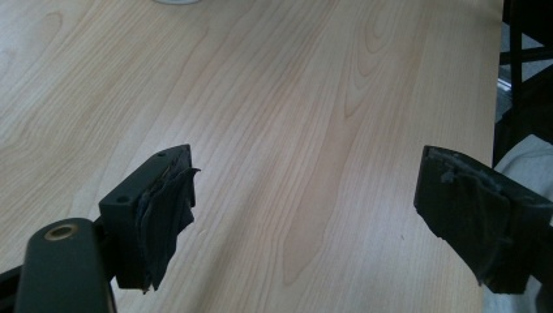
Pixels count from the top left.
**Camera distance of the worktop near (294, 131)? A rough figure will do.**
20 cm

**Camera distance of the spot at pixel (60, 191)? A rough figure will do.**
16 cm

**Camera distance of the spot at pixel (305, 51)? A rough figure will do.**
23 cm

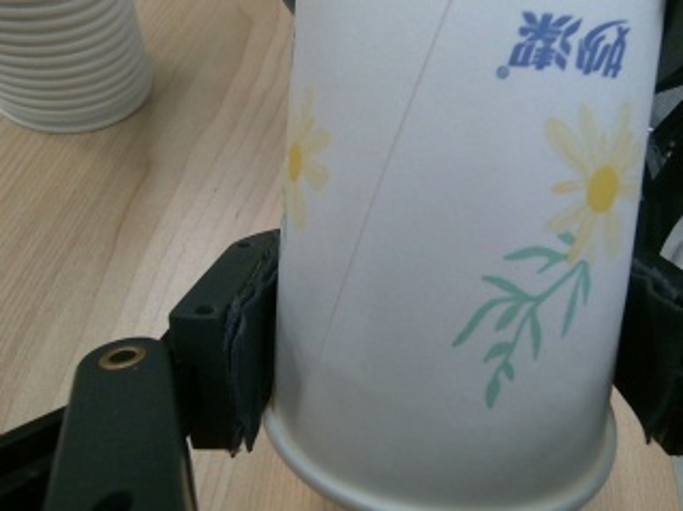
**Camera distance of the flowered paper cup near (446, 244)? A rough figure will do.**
6 cm

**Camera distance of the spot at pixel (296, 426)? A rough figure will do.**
8 cm

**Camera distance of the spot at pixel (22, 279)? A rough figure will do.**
19 cm

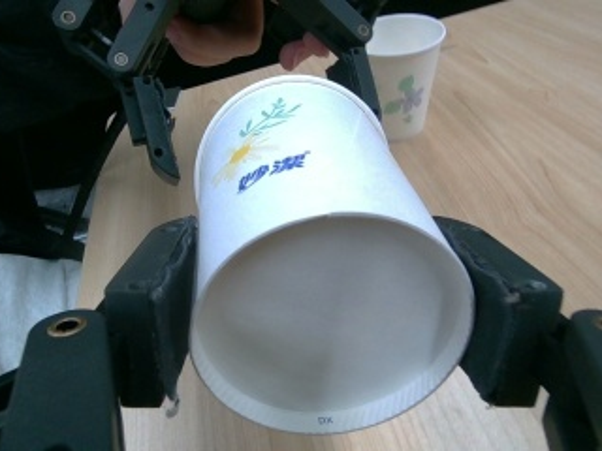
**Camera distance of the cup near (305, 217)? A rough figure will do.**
7 cm

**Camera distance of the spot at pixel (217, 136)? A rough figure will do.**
10 cm

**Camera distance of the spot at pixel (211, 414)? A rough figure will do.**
21 cm

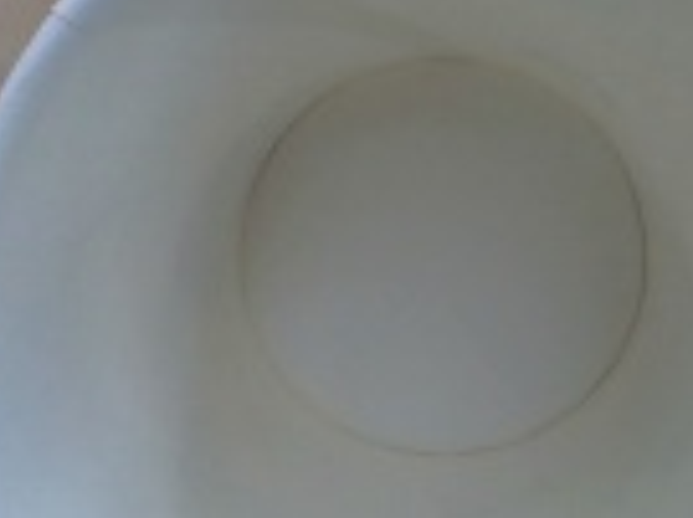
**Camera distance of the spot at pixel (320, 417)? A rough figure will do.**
13 cm

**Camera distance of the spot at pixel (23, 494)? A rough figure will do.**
8 cm

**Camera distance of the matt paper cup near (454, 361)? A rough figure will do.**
13 cm

